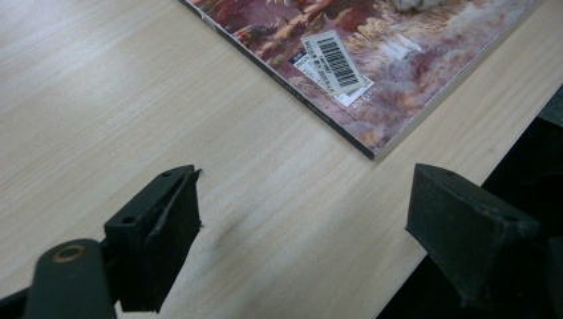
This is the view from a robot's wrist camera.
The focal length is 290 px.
> which is deeper the spot at <209, 93> or the spot at <478, 196>
Reply in plain English.
In terms of distance to the camera, between the spot at <209, 93> and the spot at <478, 196> the larger belongs to the spot at <209, 93>.
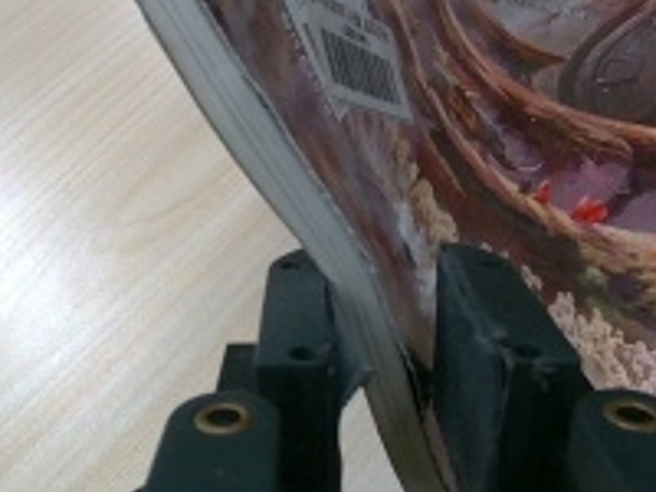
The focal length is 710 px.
> which is deeper the spot at <378, 362> or the spot at <31, 159>
Reply in plain English.
In terms of distance to the camera, between the spot at <378, 362> and the spot at <31, 159> the larger belongs to the spot at <31, 159>.
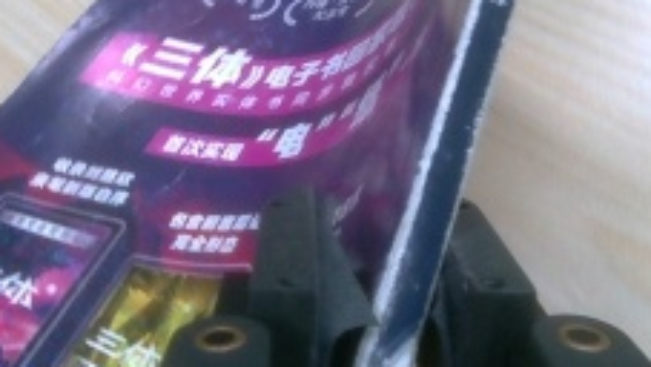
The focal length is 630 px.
> which is deeper the spot at <509, 199> or the spot at <600, 4>
Reply in plain English.
In terms of distance to the camera, between the spot at <509, 199> and the spot at <600, 4> the larger belongs to the spot at <600, 4>.
